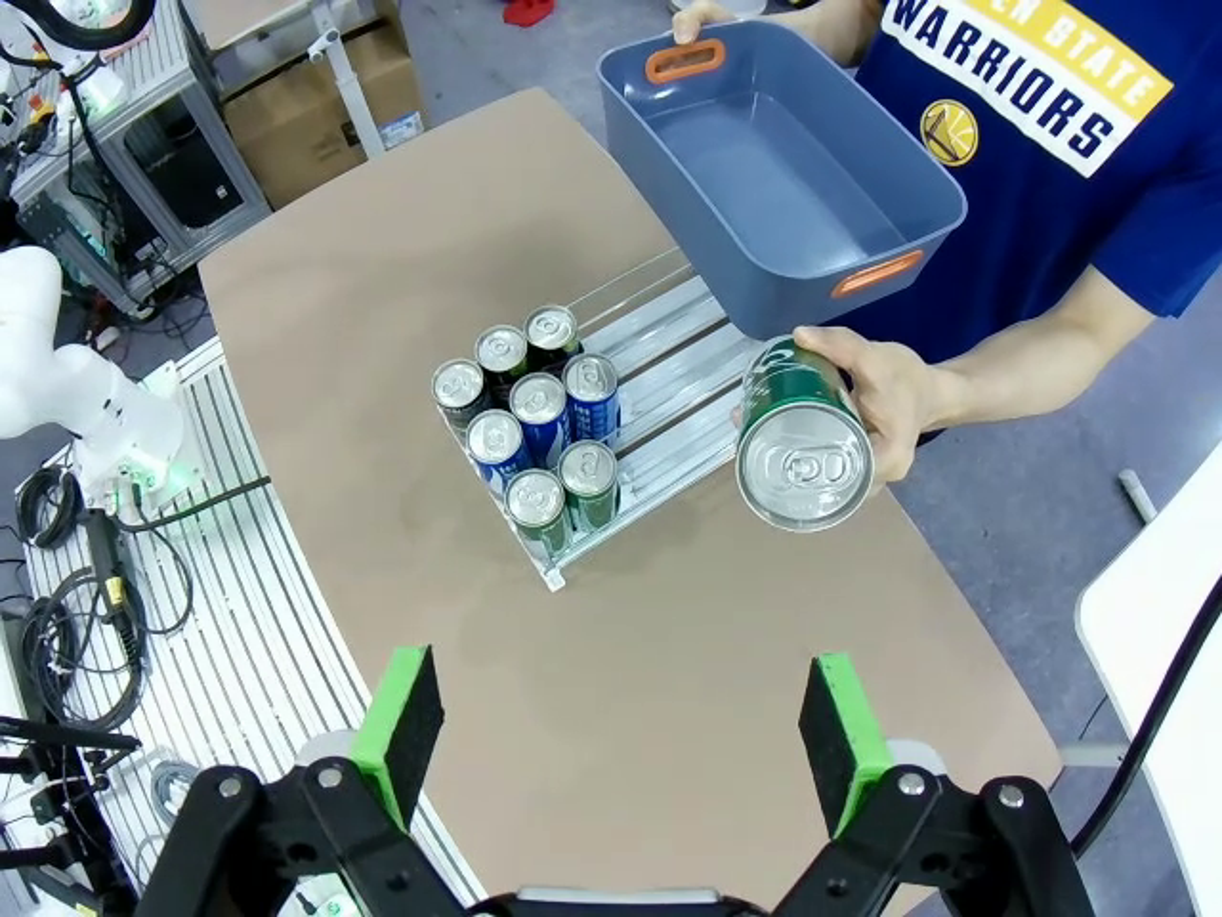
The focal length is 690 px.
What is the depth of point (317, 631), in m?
0.819
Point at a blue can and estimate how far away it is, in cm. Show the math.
Position in the image: (592, 383)
Opposite edges: (569, 400), (617, 397)
Size in pixels = √((617 − 569)² + (400 − 397)²) = 48 px
True size ≈ 4.4 cm
Depth = focal length × true size / size in pixels = 690 × 4.4 / 48 = 63.3 cm
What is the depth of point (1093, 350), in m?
0.457
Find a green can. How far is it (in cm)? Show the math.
Position in the image: (537, 491)
Opposite edges: (516, 526), (564, 502)
Size in pixels = √((564 − 516)² + (526 − 502)²) = 54 px
True size ≈ 4.6 cm
Depth = focal length × true size / size in pixels = 690 × 4.6 / 54 = 58.8 cm
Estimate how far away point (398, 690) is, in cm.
12.1
